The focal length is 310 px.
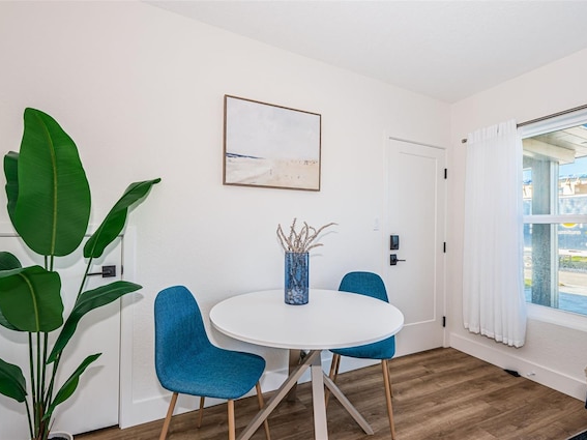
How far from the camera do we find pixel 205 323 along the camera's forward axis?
220 cm

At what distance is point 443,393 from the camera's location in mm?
2407

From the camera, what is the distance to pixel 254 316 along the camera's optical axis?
1672 millimetres

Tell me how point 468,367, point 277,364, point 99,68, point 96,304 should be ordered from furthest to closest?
point 468,367
point 277,364
point 99,68
point 96,304

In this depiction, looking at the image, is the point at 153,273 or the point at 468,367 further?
the point at 468,367

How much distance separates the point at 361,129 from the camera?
290 cm

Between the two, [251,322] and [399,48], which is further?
[399,48]

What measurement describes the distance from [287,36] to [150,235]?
1.74m

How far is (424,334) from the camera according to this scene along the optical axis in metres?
3.26

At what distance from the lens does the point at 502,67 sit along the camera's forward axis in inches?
107

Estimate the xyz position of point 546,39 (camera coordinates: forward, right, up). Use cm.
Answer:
(231, 185, 132)

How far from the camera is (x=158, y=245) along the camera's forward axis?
204cm

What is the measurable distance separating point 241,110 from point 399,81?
164cm

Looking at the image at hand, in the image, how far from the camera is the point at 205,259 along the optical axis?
2.20 m

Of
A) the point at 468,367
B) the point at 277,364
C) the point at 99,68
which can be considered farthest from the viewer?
the point at 468,367

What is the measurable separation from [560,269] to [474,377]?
1165 millimetres

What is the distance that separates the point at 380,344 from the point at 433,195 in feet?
6.36

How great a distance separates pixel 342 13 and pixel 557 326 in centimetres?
292

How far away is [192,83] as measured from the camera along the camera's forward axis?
216 centimetres

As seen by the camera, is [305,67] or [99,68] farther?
[305,67]

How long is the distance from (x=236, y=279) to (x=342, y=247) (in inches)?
39.2

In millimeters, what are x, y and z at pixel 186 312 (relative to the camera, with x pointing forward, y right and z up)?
(1806, -620, -535)

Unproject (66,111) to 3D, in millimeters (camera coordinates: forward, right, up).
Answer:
(1833, -1341, 642)
